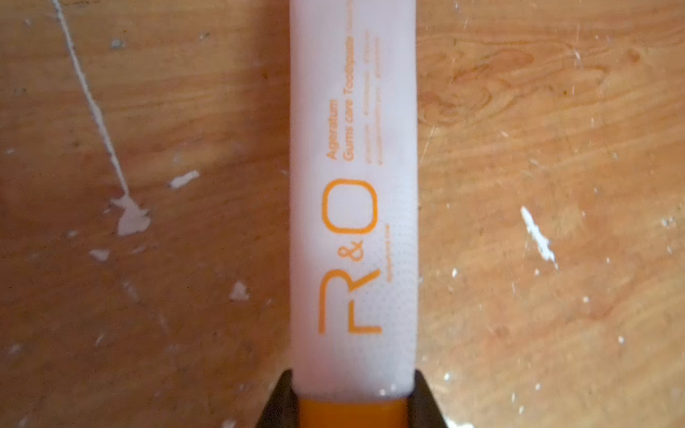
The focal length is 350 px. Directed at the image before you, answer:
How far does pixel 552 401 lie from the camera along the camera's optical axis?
16.1cm

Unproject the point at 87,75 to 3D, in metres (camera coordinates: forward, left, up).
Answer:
(0.122, 0.090, 0.046)

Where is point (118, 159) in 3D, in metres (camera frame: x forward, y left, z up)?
(0.122, 0.078, 0.018)

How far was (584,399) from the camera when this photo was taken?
0.547 feet

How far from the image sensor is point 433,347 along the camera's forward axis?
0.484 ft

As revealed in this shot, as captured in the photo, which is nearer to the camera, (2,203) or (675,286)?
(2,203)

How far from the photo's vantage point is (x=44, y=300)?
112 mm

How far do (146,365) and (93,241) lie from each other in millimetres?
42

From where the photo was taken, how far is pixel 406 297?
0.281 ft

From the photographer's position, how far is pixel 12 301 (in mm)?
110

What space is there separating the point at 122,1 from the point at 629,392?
0.28 metres

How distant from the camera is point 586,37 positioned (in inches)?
7.83

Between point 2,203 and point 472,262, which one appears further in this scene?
point 472,262

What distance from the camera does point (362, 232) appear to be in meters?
0.09

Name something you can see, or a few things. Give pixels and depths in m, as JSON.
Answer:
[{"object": "tube", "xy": [353, 147], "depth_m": 0.091}]

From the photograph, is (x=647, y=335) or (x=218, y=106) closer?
(x=218, y=106)

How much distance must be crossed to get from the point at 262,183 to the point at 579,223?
16.0 centimetres

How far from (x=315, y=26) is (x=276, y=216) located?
6.6cm
